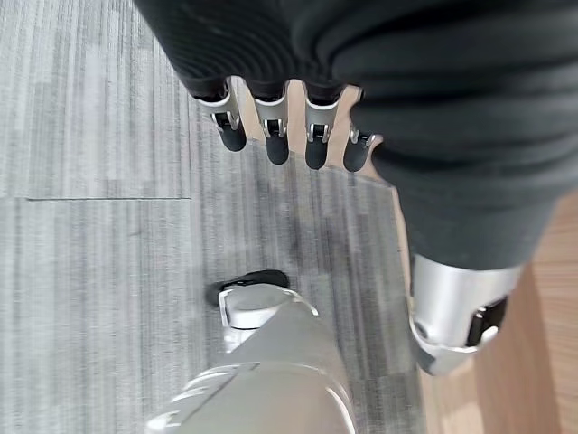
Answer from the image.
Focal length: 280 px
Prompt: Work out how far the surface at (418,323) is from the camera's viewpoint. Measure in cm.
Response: Roughly 9.1 centimeters.

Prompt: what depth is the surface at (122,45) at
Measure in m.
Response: 0.633 meters from the camera.

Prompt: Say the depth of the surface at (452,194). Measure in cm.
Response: Looks like 5.8 centimeters.

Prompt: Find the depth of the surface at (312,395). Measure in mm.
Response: Approximately 136 millimeters.

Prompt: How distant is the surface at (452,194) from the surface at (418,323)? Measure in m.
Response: About 0.050 meters, straight-line.

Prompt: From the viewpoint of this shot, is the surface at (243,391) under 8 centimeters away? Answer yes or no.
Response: No.

